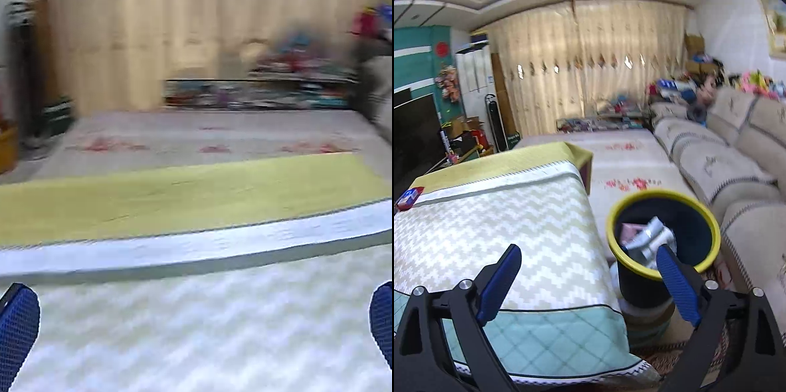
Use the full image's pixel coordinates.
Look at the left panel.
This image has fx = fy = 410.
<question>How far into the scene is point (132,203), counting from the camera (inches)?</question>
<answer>About 19.2 in</answer>
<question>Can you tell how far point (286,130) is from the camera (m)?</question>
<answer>About 2.262 m</answer>
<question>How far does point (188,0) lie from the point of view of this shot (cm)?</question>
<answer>About 271.0 cm</answer>
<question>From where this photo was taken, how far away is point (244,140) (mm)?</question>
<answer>About 2148 mm</answer>
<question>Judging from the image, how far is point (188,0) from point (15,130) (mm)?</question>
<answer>About 1514 mm</answer>
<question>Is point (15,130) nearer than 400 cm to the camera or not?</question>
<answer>Yes</answer>
